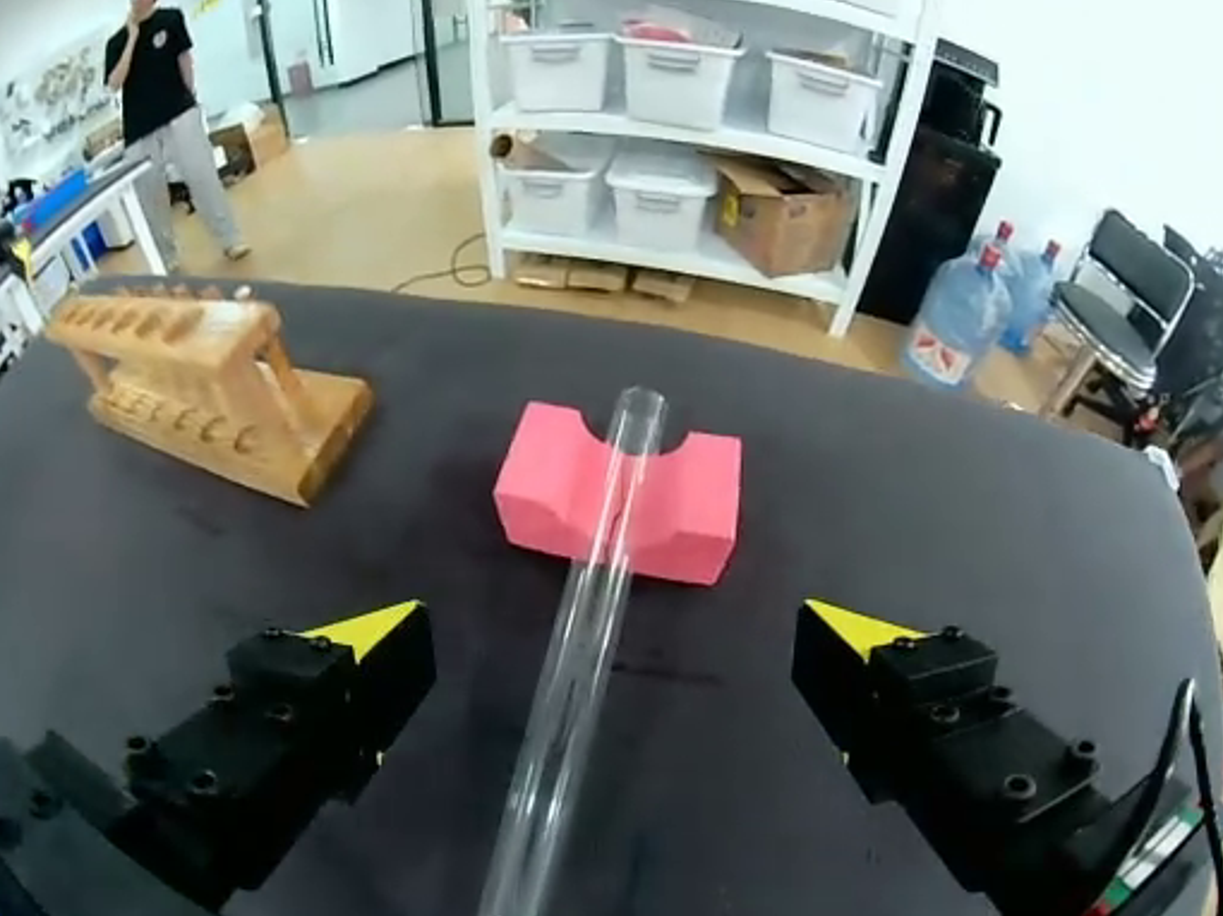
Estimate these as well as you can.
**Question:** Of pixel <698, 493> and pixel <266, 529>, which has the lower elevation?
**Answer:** Pixel <266, 529>

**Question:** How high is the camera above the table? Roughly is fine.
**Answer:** About 7 inches

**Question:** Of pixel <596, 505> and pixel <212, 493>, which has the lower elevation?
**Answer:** Pixel <212, 493>

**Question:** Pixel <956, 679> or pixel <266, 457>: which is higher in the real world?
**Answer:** Pixel <956, 679>

